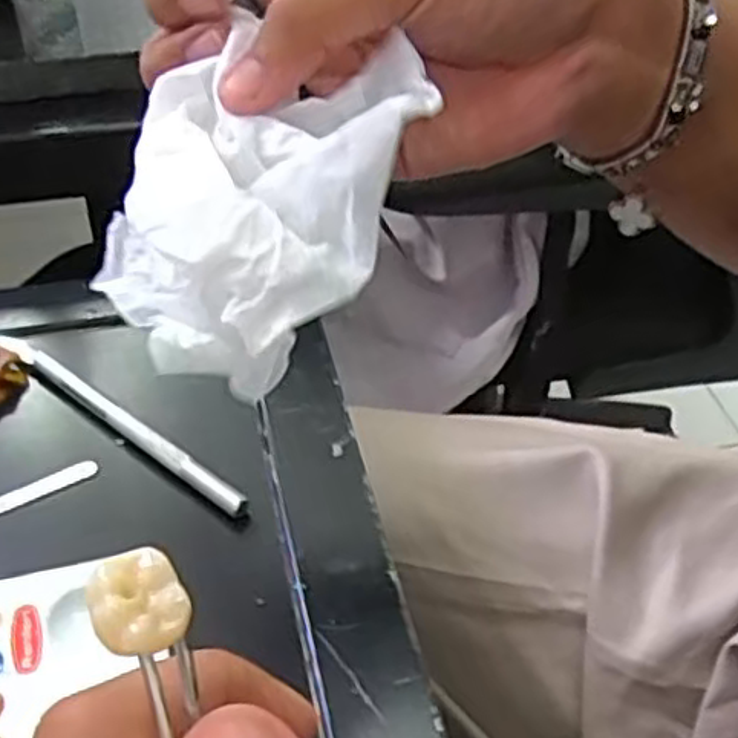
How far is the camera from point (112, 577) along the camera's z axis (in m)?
0.095

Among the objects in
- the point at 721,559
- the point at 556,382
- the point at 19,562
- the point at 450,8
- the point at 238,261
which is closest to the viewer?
the point at 238,261

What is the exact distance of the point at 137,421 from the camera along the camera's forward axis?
1.080 ft

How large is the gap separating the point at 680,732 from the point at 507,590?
8.6 centimetres

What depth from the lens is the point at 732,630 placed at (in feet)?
1.215

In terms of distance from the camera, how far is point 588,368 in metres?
0.796

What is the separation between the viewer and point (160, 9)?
24.3 centimetres

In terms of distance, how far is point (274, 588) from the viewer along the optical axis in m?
0.318

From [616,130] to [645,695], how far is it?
0.745ft

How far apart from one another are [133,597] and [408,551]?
1.047ft

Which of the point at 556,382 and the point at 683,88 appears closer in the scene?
the point at 683,88

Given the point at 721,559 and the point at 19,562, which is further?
the point at 721,559

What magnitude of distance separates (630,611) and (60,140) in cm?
31.4

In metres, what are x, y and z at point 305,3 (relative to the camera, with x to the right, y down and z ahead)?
(-0.015, -0.085, 0.219)

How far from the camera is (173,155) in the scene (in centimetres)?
22.9

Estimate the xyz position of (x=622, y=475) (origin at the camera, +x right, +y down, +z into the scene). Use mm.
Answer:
(110, 46, 408)

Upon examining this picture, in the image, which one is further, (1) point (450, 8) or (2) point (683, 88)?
(2) point (683, 88)

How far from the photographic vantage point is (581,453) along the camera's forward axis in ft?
1.357

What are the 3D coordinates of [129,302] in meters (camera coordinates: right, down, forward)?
(-0.061, -0.017, 0.235)

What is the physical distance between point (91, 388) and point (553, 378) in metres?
0.521

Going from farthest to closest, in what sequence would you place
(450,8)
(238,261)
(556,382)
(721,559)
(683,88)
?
(556,382), (721,559), (683,88), (450,8), (238,261)

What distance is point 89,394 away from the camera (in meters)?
0.342

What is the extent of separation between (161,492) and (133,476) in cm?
1.1
